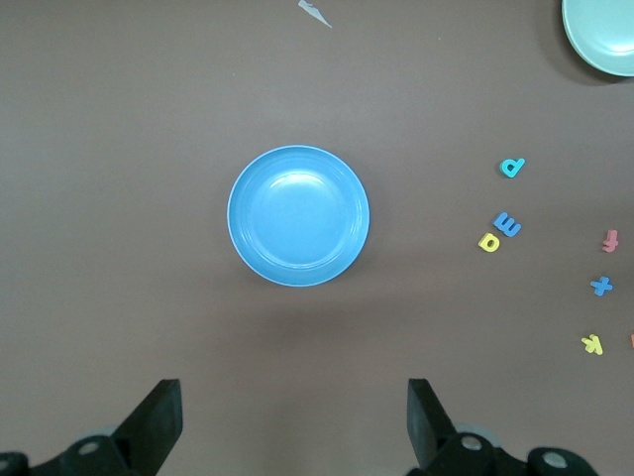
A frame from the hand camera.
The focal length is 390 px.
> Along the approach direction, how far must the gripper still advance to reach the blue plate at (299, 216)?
About 15.6 inches, forward only.
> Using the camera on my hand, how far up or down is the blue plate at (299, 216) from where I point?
Around 2.5 inches up, I think.
